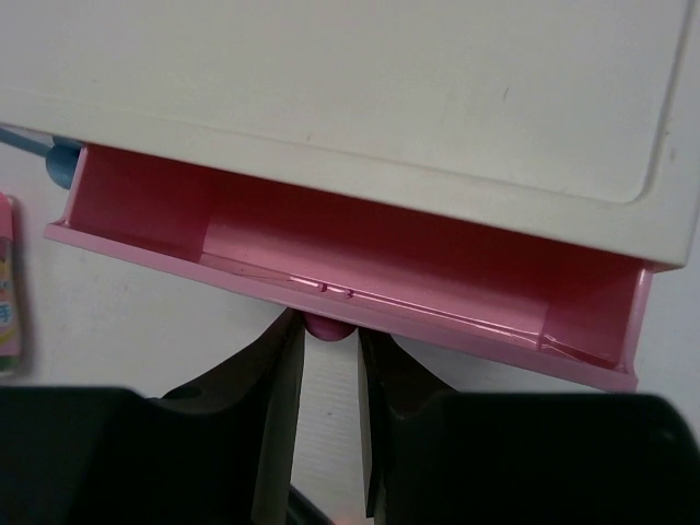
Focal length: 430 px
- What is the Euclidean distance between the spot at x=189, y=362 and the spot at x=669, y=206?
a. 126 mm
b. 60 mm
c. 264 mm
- c.
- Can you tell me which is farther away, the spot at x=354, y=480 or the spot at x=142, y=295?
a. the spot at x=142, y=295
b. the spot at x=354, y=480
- a.
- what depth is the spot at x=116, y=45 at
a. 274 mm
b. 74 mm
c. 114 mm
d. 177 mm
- c.
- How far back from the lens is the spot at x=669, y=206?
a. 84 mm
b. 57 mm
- a.
